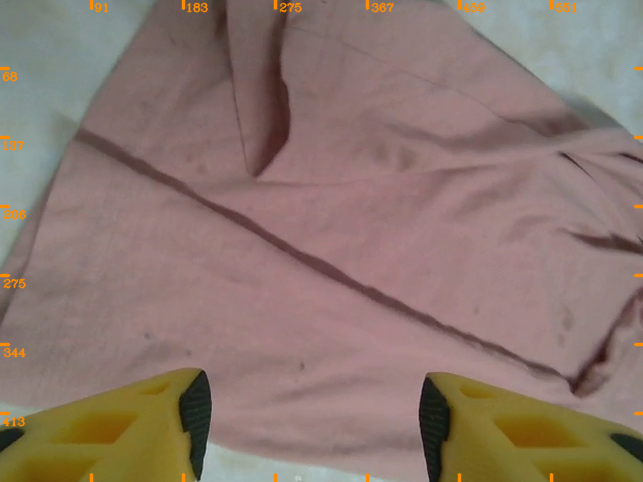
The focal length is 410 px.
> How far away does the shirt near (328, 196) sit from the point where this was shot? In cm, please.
21.3
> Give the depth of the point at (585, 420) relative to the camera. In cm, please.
6.9
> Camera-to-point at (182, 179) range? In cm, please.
18.4
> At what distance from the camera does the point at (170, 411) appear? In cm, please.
7.1
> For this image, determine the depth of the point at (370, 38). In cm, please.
18.7
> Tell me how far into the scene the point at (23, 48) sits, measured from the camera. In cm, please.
15.2
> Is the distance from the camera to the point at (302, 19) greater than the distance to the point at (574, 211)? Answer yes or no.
No
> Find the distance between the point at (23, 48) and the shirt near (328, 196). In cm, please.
14.2
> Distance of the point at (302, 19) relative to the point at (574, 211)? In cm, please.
22.0
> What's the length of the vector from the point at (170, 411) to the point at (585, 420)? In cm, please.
7.1
